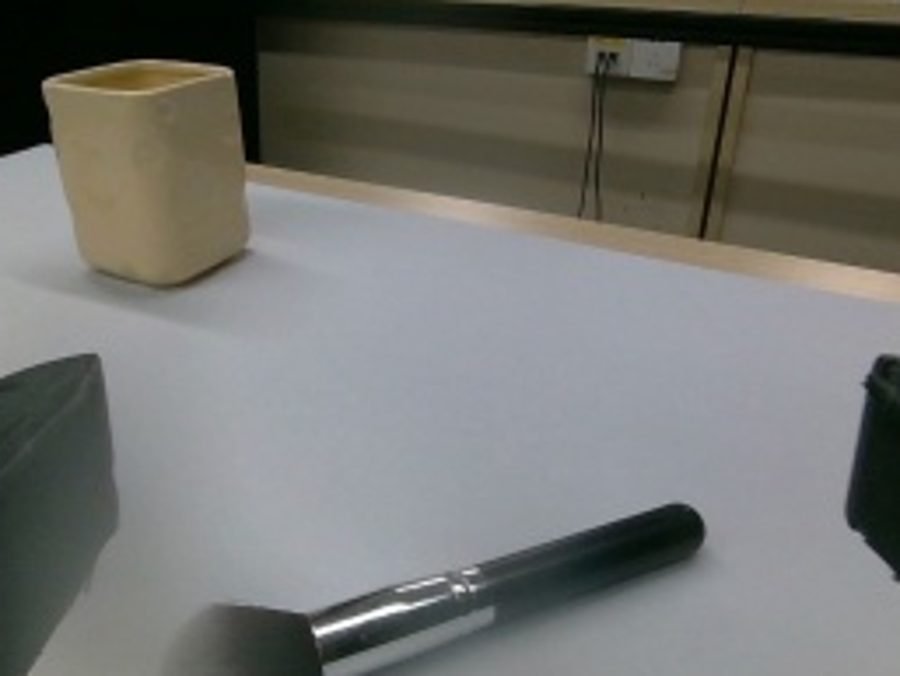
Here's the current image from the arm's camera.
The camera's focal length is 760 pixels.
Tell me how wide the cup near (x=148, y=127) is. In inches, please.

3.8 inches

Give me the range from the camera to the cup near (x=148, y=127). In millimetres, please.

379 millimetres

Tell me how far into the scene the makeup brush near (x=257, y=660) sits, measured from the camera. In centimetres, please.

18.8 centimetres

